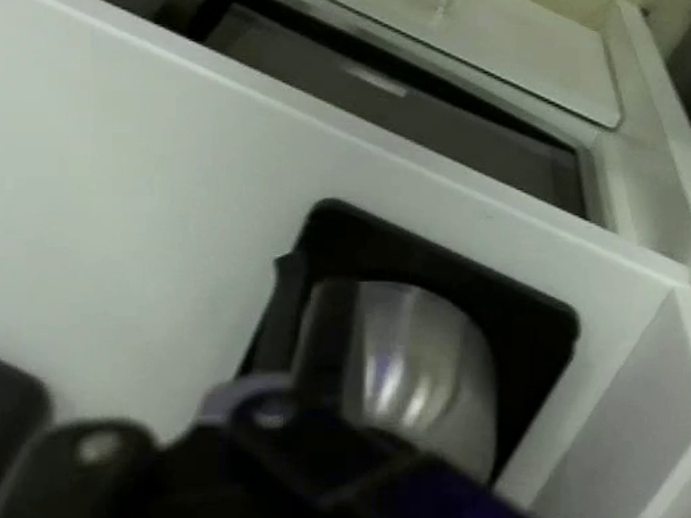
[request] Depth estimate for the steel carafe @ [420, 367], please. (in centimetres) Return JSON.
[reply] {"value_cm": 66.5}
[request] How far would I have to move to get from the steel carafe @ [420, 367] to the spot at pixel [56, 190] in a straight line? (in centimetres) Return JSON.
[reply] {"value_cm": 29.5}
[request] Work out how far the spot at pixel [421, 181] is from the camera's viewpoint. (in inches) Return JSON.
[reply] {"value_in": 26.9}
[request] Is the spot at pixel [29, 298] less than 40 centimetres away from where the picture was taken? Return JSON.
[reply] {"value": false}
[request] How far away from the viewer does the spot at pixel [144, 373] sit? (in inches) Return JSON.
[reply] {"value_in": 31.5}
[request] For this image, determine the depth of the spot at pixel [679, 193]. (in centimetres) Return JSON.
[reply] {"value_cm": 82.8}
